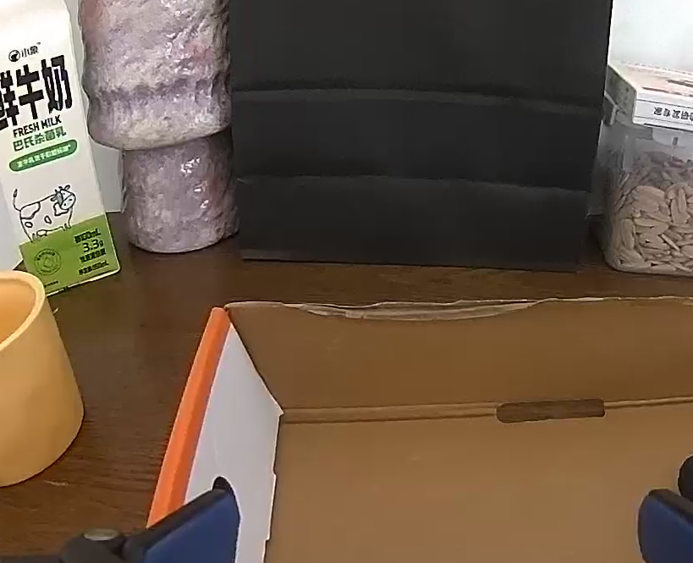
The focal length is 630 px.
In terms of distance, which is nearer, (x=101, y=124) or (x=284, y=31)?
(x=284, y=31)

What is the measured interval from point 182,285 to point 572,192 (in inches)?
11.14

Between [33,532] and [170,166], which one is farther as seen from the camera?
[170,166]

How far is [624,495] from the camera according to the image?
0.847 ft

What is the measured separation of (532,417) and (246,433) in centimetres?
14.3

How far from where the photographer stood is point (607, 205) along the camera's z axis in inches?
17.12

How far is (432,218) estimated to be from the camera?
0.44 m

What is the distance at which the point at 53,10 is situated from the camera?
1.223 ft

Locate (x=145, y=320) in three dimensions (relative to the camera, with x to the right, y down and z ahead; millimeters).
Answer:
(-137, 24, 413)

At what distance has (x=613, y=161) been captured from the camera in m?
0.42

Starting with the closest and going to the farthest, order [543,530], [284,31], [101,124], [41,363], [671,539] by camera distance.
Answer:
1. [671,539]
2. [543,530]
3. [41,363]
4. [284,31]
5. [101,124]

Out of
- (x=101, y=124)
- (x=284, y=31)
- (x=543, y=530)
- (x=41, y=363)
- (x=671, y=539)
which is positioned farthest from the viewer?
(x=101, y=124)

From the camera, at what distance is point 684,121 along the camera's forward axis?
325mm

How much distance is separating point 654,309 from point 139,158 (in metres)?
0.37

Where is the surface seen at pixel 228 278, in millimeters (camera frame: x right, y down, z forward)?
(-86, -3, 453)

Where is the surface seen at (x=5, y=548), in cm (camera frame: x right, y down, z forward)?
(-16.7, 11.9, 25.0)

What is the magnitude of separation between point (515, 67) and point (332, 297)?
7.71 inches

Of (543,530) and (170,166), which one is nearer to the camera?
(543,530)

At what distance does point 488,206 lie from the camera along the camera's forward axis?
1.418ft

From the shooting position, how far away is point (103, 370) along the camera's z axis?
1.199 ft

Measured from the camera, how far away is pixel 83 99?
16.75 inches

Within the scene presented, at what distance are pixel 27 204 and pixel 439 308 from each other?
0.31 m

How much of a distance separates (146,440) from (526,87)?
1.026 ft
